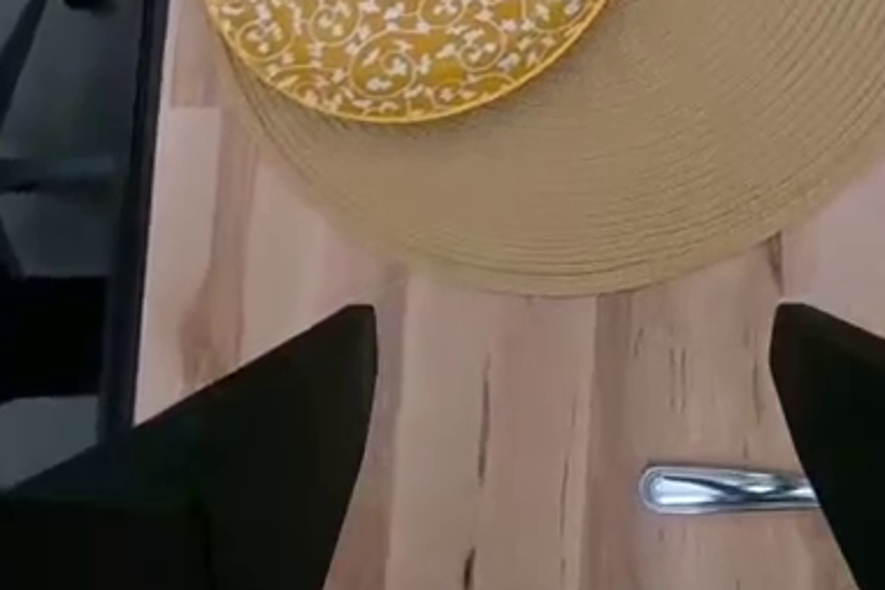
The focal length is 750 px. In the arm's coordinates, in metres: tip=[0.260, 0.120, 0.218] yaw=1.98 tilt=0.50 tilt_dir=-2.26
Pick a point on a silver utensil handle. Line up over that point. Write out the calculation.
Silver utensil handle: pixel (725, 491)
Where the gripper would land: (653, 290)
Gap right in the image ≈ 0.029 m
Gap up in the image ≈ -0.084 m
Image right, in the arm's axes = (cos(yaw), sin(yaw)) = (cos(1.98), sin(1.98)) = (-0.398, 0.917)
Image up, in the arm's axes = (-sin(yaw), cos(yaw)) = (-0.917, -0.398)
Move = gap right × image right + gap up × image up = 0.029 × (-0.398, 0.917) + (-0.084) × (-0.917, -0.398) = (0.065, 0.060) m
New position = tip + move = (0.260, 0.120) + (0.065, 0.060) = (0.325, 0.180) m
Distance to move = √(0.065² + 0.060²) = 0.088 m
Already lined up (within 0.02 m)? 0.088 ≥ 0.02, so no
